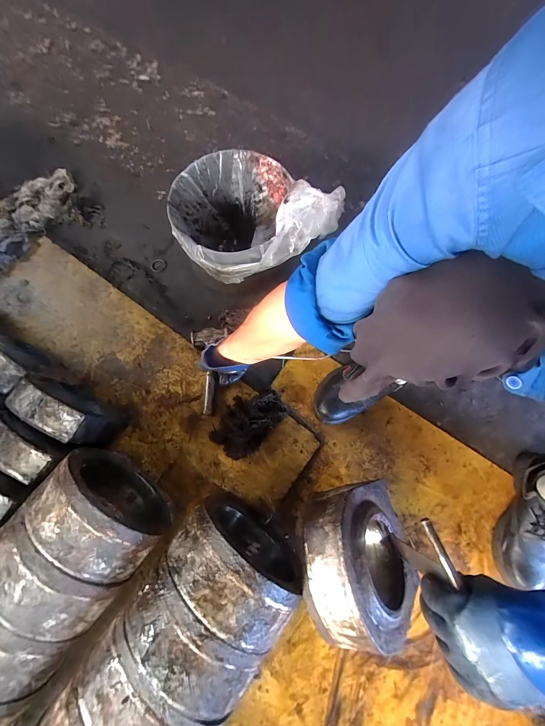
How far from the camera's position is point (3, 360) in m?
0.567

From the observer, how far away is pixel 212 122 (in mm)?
1013

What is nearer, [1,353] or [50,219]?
[1,353]

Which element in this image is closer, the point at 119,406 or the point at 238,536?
the point at 238,536

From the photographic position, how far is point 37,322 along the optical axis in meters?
0.784

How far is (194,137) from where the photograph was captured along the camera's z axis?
988 millimetres

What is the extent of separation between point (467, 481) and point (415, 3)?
1308 millimetres

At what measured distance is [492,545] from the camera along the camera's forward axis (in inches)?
23.80

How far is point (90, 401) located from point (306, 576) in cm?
52.0

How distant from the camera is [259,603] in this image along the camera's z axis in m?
0.417

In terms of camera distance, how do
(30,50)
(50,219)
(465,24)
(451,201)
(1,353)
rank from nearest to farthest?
(451,201) → (1,353) → (50,219) → (465,24) → (30,50)

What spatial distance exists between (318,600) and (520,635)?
0.826ft

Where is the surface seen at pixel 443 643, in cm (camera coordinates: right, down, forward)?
(19.0, 31.1, 32.8)

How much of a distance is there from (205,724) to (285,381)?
562 mm

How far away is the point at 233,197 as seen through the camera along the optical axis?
2.556ft

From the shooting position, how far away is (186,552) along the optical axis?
1.487ft

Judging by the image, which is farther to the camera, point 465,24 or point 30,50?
point 30,50

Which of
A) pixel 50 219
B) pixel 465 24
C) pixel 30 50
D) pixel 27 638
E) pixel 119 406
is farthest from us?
pixel 30 50

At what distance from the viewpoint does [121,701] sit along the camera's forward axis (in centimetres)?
38.8

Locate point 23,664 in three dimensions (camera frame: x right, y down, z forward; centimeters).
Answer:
(-35.3, 42.7, 42.0)

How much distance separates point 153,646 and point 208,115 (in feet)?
4.538

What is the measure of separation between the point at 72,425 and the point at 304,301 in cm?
48.9

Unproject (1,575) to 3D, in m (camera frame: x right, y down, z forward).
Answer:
(-0.384, 0.302, 0.420)
